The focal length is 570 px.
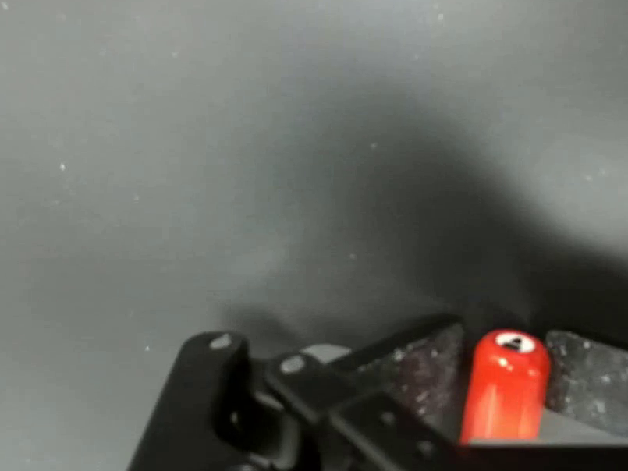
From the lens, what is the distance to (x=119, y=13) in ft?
0.45

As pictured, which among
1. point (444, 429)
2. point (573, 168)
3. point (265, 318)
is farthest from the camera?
point (265, 318)

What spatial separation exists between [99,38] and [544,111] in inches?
4.09

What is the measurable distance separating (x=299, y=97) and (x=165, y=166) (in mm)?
38

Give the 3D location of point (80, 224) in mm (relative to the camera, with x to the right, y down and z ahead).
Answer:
(-59, -3, 156)

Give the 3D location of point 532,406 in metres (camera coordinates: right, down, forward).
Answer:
(0.051, 0.040, 0.128)

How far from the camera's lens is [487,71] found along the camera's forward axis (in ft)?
0.41

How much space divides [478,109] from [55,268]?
0.384 feet

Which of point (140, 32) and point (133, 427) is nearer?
point (140, 32)

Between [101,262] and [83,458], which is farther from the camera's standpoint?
[83,458]

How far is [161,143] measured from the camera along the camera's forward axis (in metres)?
0.14

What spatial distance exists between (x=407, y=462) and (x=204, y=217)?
87 millimetres

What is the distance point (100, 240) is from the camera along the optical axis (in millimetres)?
157

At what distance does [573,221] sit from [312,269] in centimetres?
6.5

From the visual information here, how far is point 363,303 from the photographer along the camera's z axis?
147 millimetres

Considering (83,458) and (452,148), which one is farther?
(83,458)

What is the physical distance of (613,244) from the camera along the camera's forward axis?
0.13 m

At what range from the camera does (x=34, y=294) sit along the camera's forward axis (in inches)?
6.51

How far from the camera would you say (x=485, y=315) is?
14.1 cm

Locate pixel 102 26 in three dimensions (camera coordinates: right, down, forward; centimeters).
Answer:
(-4.8, -4.8, 14.0)

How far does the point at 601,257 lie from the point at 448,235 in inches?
1.46

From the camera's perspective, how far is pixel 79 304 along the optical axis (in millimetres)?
164

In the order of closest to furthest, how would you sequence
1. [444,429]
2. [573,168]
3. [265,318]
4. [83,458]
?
1. [444,429]
2. [573,168]
3. [265,318]
4. [83,458]
